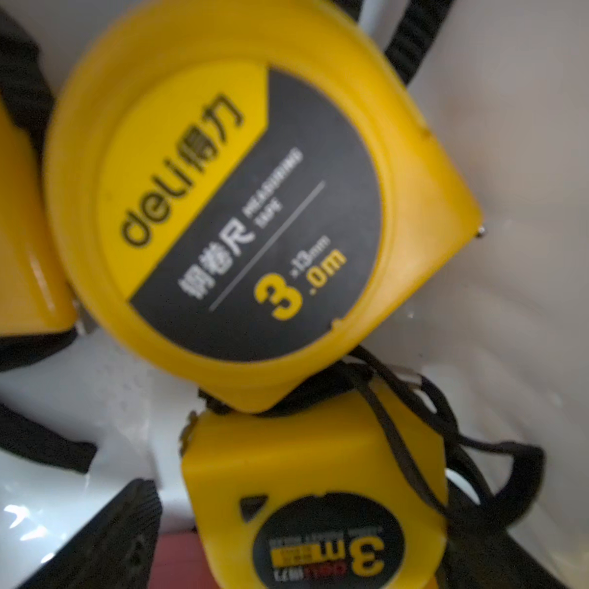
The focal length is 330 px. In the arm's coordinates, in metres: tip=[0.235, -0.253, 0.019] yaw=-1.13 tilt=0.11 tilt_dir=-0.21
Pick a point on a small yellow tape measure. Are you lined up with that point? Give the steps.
Small yellow tape measure: at (315, 510)
Going straight down, the gripper lands at: (290, 494)
Gap right in the image ~ 0.004 m
Gap up in the image ~ 0.018 m, ignoring height (the point only appears below the landing spot because of the viewpoint)
Image right, in the arm's axes = (cos(yaw), sin(yaw)) = (cos(-1.13), sin(-1.13)) = (0.427, -0.904)
Image up, in the arm's axes = (-sin(yaw), cos(yaw)) = (0.904, 0.427)
Move = gap right * image right + gap up * image up = 0.004 * (0.427, -0.904) + 0.018 * (0.904, 0.427) = (0.018, 0.004) m
Target = tip + move = (0.235, -0.253) + (0.018, 0.004) = (0.253, -0.249) m
Distance to move = sqrt(0.018**2 + 0.004**2) = 0.018 m
Lined up (within 0.02 m)? 0.018 < 0.02, so yes
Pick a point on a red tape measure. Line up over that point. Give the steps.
Red tape measure: at (176, 560)
Going straight down, the gripper lands at: (290, 494)
Gap right in the image ~ -0.035 m
Gap up in the image ~ -0.023 m
Image right, in the arm's axes = (cos(yaw), sin(yaw)) = (cos(-1.13), sin(-1.13)) = (0.427, -0.904)
Image up, in the arm's axes = (-sin(yaw), cos(yaw)) = (0.904, 0.427)
Move = gap right * image right + gap up * image up = -0.035 * (0.427, -0.904) + (-0.023) * (0.904, 0.427) = (-0.036, 0.022) m
Target = tip + move = (0.235, -0.253) + (-0.036, 0.022) = (0.199, -0.231) m
Distance to move = sqrt((-0.036)**2 + 0.022**2) = 0.042 m
Lined up before moving (within 0.02 m)? 0.042 >= 0.02, so no
